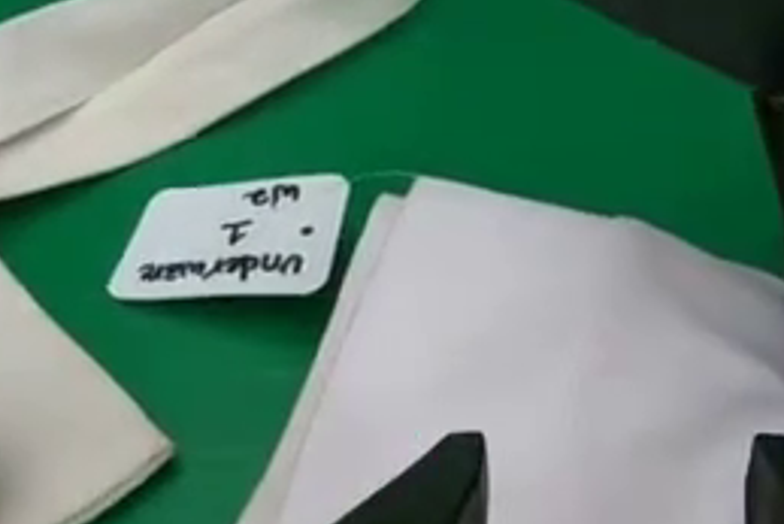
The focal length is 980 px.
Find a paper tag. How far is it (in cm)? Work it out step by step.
Location: (240, 237)
Edges: (133, 241), (338, 234)
Apparent size = sqrt((338 - 133)^2 + (241 - 234)^2) = 205 px
Actual size: about 4.7 cm
Distance from the camera = focal length * actual size / apparent size = 980 * 4.7 / 205 = 22.5 cm
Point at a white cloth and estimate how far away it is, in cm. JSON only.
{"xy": [543, 328], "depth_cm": 19.7}
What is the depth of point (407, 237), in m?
0.210
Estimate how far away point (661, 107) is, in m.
0.274
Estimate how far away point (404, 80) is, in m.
0.271
